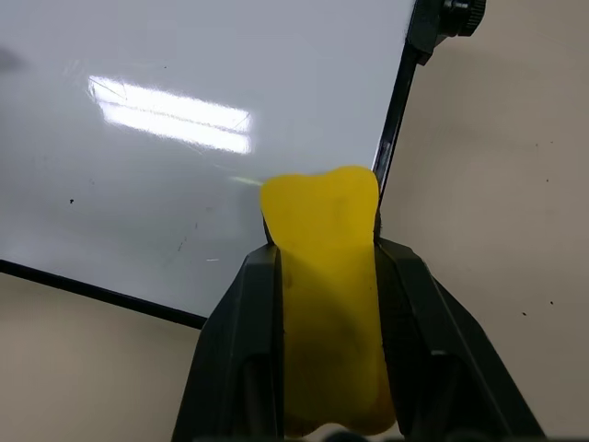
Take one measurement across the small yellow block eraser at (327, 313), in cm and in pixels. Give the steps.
Actual size ~ 6.1 cm
Endpoints: (318, 175), (335, 421)
Apparent size = sqrt((335 - 318)**2 + (421 - 175)**2) = 247 px
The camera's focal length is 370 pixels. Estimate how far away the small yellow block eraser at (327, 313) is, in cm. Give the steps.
Distance from the camera = focal length * actual size / apparent size = 370 * 6.1 / 247 = 9.1 cm
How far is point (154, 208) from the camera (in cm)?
11.6
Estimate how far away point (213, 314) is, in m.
0.07
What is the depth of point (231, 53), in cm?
11.7
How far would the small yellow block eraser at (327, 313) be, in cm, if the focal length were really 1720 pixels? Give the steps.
Distance from the camera = focal length * actual size / apparent size = 1720 * 6.1 / 247 = 42.5 cm
